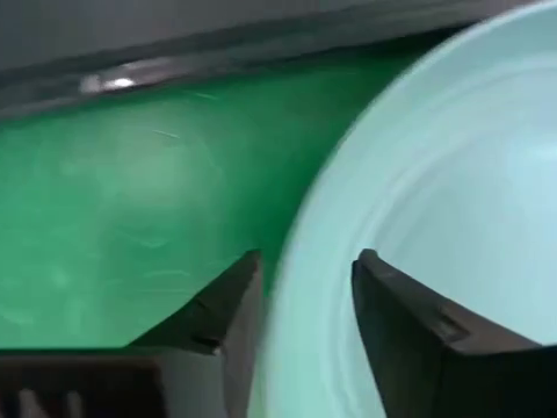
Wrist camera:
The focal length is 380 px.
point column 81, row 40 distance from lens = 14 centimetres.
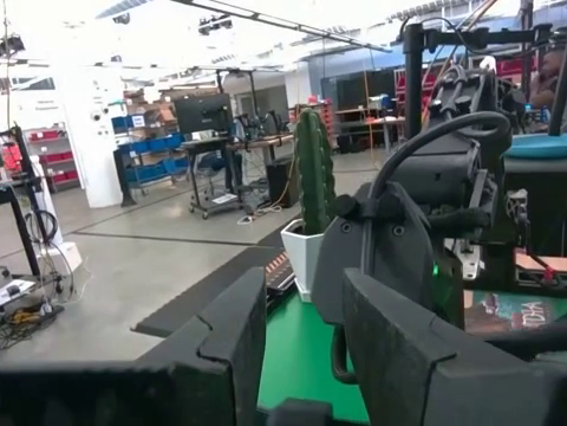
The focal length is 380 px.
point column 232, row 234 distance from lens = 389 centimetres.
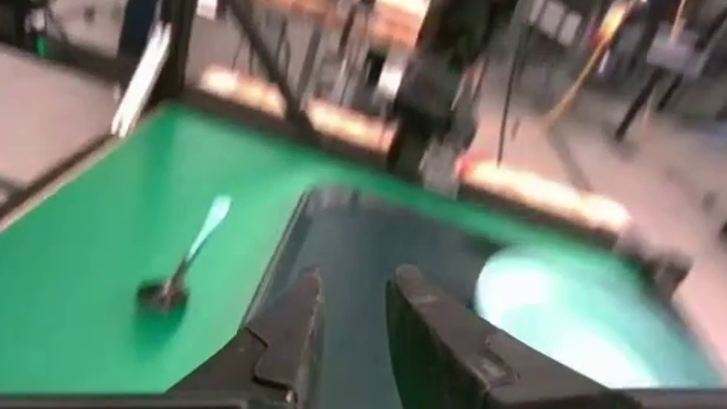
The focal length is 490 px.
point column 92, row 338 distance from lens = 36 centimetres.
